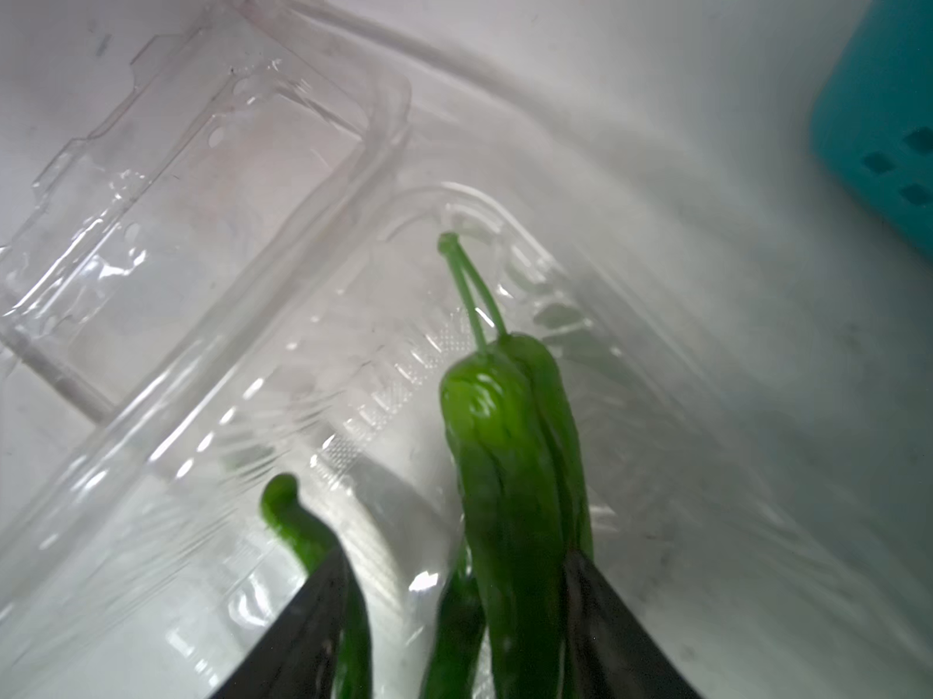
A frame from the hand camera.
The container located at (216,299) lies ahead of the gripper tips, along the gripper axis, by 7 centimeters.
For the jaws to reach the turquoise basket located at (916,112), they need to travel 9 centimeters right, 9 centimeters up and 3 centimeters forward.
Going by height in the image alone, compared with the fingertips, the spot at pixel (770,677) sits lower.
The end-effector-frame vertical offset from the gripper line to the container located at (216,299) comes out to 4 centimeters up.
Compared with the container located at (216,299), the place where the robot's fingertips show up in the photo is lower.
